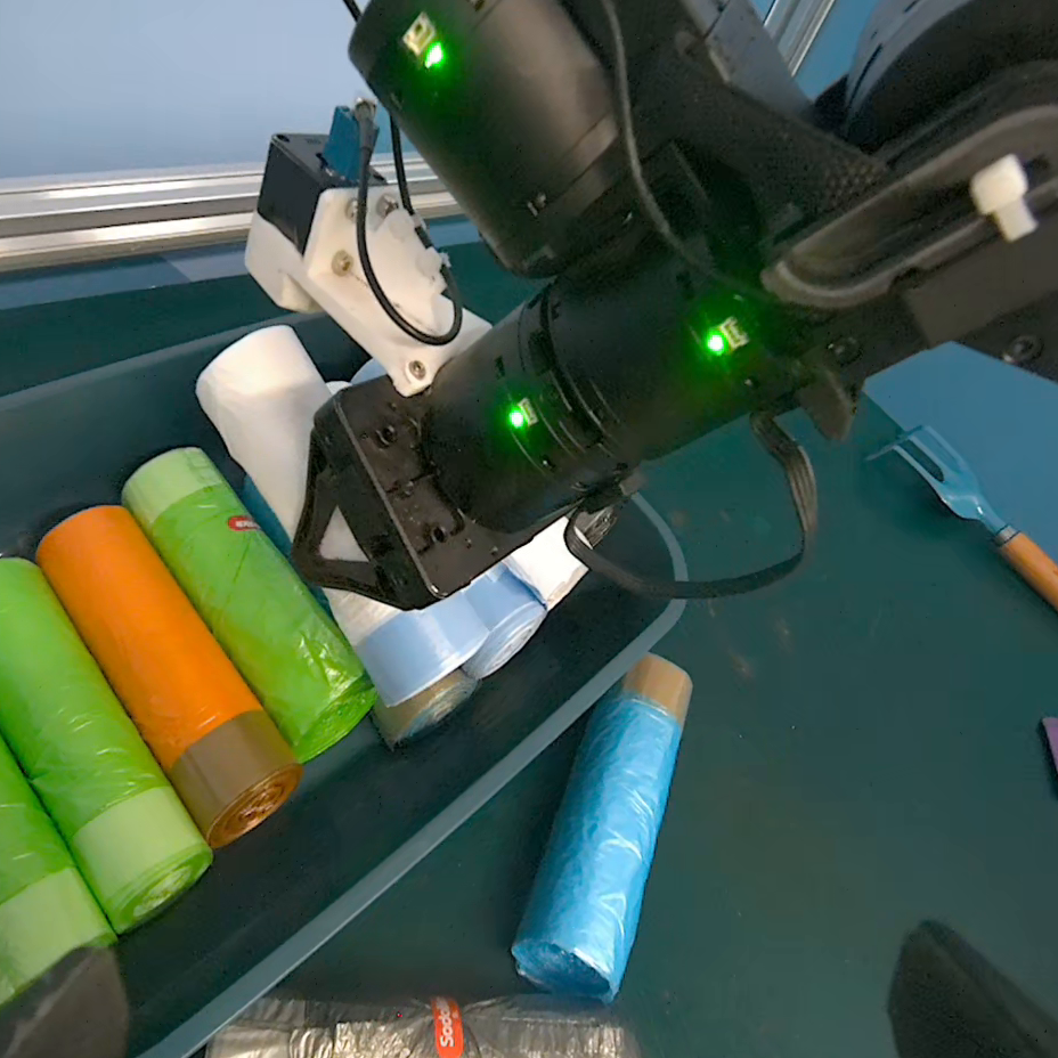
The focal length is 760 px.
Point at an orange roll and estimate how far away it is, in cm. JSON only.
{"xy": [196, 711], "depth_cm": 29.6}
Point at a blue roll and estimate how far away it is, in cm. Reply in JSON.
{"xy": [584, 906], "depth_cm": 30.6}
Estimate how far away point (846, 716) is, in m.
0.454
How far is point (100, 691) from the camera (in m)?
0.297
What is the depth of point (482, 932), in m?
0.325
